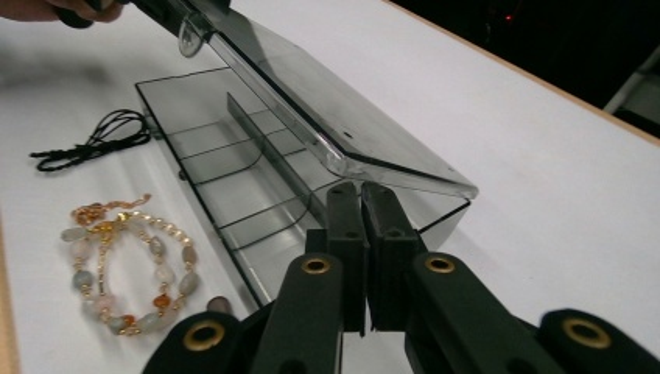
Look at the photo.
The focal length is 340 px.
measured depth of pixel (x=478, y=151) ... 11.5 in
camera depth of pixel (x=439, y=239) ... 7.6 in
est. distance pixel (x=478, y=151) to pixel (x=480, y=150) ... 0.1 in
closer one (pixel (x=142, y=70), pixel (x=621, y=112)) ... Pixel (x=142, y=70)
lens-to-pixel (x=620, y=70) distance ... 53.6 in
estimated 3D distance, pixel (x=621, y=112) to pixel (x=439, y=239) ... 69.1 in
